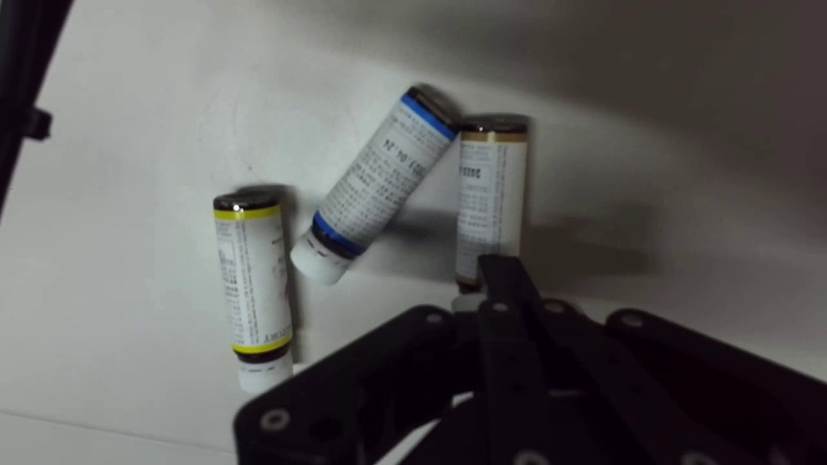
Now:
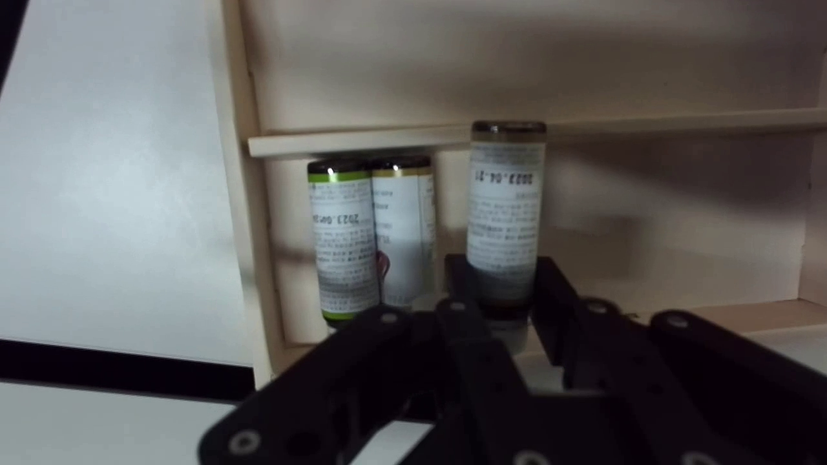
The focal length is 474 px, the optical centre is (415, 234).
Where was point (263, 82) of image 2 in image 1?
out of view
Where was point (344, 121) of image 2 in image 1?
out of view
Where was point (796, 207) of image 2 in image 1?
out of view
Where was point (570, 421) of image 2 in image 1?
on the gripper
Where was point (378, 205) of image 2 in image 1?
moved
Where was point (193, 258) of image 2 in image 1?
out of view
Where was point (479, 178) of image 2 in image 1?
moved
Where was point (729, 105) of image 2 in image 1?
out of view
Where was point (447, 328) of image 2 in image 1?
on the gripper
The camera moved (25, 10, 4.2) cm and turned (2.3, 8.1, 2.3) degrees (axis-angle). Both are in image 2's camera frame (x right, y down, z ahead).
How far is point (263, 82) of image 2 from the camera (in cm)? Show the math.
In image 1: out of view, so can't triangulate
Depth ≈ 18.1 cm
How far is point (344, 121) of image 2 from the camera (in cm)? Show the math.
In image 1: out of view, so can't triangulate
Depth ≈ 18.8 cm
